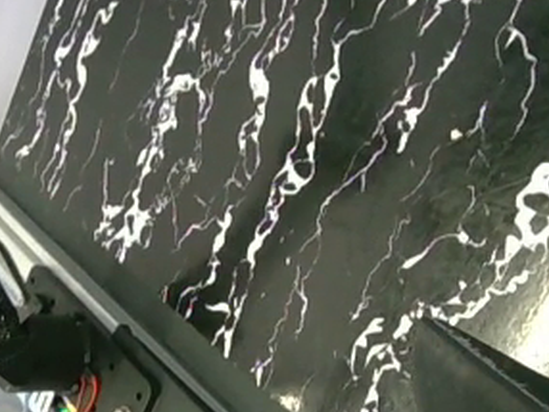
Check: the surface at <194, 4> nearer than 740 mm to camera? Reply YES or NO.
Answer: YES
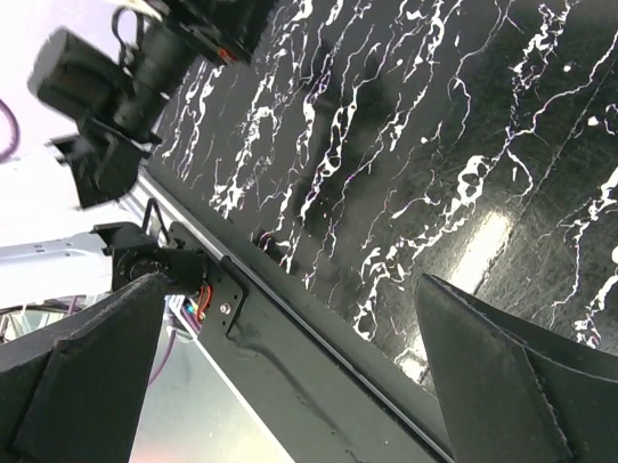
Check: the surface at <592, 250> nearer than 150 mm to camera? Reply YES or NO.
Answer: NO
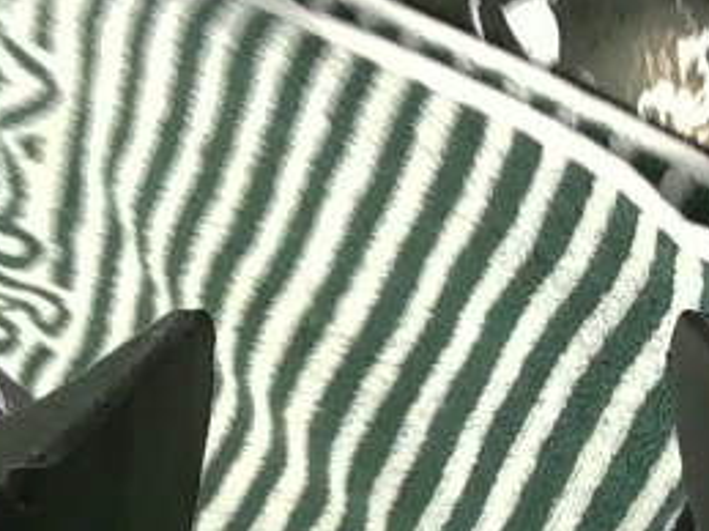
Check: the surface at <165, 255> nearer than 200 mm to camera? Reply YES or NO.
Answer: NO
